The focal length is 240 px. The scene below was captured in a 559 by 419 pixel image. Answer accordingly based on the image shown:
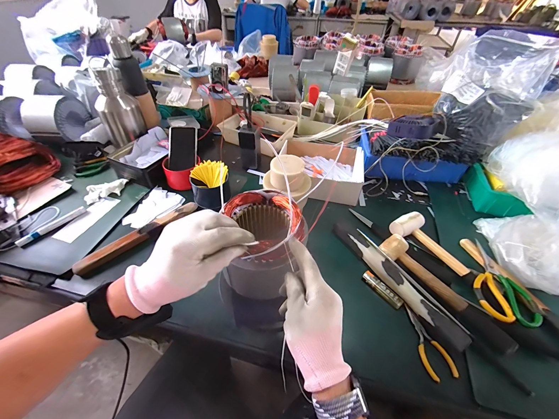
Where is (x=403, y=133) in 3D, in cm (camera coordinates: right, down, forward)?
(35.1, -21.6, 69.2)

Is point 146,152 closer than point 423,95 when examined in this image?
Yes

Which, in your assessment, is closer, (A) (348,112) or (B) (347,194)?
(B) (347,194)

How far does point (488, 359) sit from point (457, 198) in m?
0.44

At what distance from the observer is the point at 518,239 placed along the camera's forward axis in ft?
1.74

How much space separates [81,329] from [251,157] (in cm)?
59.6

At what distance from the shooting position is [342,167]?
0.77 m

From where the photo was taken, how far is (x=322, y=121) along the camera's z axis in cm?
90.8

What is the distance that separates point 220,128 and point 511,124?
870mm

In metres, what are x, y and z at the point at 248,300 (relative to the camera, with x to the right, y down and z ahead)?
(-0.055, 0.164, 0.441)

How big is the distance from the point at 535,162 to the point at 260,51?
156.6cm

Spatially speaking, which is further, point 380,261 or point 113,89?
point 113,89

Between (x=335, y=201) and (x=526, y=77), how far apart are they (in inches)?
21.95

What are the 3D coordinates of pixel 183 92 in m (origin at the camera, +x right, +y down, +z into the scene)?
(-0.371, -0.454, 0.946)

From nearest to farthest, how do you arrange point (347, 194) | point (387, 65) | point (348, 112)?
point (347, 194) → point (348, 112) → point (387, 65)

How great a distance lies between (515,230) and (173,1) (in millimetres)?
2315

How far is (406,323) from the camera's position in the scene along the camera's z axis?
1.470ft

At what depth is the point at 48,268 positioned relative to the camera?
1.692 ft

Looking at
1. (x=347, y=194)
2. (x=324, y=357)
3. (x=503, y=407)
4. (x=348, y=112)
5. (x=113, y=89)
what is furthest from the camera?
(x=348, y=112)

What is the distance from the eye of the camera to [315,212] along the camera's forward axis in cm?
64.2

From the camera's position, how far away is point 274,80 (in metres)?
1.05

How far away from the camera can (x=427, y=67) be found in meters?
1.30

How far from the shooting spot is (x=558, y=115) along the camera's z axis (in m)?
0.68
